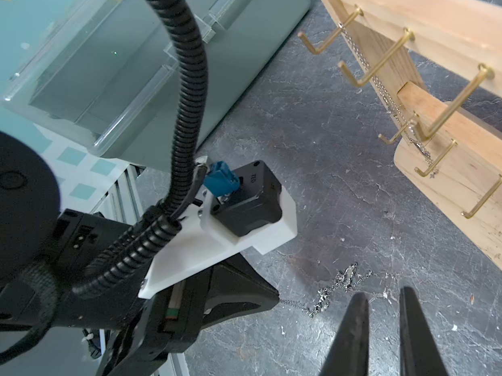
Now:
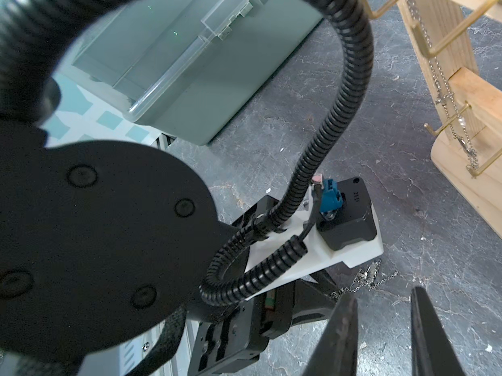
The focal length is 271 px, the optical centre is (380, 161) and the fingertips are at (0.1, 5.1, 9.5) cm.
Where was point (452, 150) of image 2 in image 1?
[412, 154]
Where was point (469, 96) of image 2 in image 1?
[415, 107]
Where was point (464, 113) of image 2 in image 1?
[415, 121]
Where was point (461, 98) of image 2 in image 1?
[409, 108]
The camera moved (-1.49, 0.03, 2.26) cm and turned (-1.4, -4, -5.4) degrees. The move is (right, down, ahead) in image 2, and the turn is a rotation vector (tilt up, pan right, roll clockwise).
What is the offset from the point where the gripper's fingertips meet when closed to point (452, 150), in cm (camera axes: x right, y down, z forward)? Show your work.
In image 1: (412, 154)
Lens distortion: small
Without the rotation = (412, 154) rotated by (1.4, 4, 5.4) degrees = (432, 151)
Parallax in x = 432 - 452 = -20 px
Pixels from centre = 432 - 380 = 52 px
Depth = (focal length * move right - pixels from centre * move ahead) / parallax = (271 * (-1.49) - 52 * 2.26) / (-20) = (-403.79 - 117.52) / (-20) = -521.31 / (-20) = 26.1 cm
Right of the camera = (x - centre x) * depth / focal length = (452 - 380) * 26.1 / 271 = 6.9 cm
Down from the camera = (y - centre y) * depth / focal length = (150 - 161) * 26.1 / 271 = -1.1 cm
Offset = (right, down, depth) - fingertips = (6.9, -1.1, 26.1) - (0.1, 5.1, 9.5) = (6.8, -6.2, 16.6) cm
Is that point where the fingertips would close? no
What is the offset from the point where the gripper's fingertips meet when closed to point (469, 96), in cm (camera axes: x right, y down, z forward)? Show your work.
In image 1: (415, 107)
Lens distortion: small
Without the rotation = (415, 107) rotated by (1.4, 4, 5.4) degrees = (440, 104)
Parallax in x = 440 - 469 = -29 px
Pixels from centre = 440 - 380 = 60 px
Depth = (focal length * move right - pixels from centre * move ahead) / parallax = (271 * (-1.49) - 60 * 2.26) / (-29) = (-403.79 - 135.6) / (-29) = -539.39 / (-29) = 18.6 cm
Right of the camera: about 6.0 cm
Down from the camera: about -4.1 cm
Offset = (right, down, depth) - fingertips = (6.0, -4.1, 18.6) - (0.1, 5.1, 9.5) = (5.9, -9.2, 9.1) cm
Is that point where the fingertips would close? no
